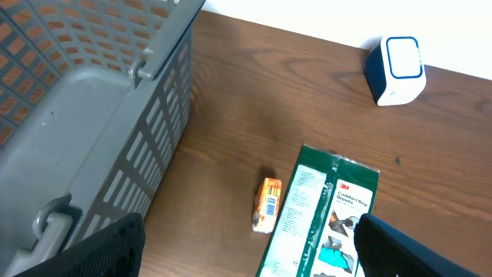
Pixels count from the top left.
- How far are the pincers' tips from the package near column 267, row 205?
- That's about 276 millimetres.
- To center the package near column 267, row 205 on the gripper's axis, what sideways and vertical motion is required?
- Shift 30 millimetres to the right and 174 millimetres down.
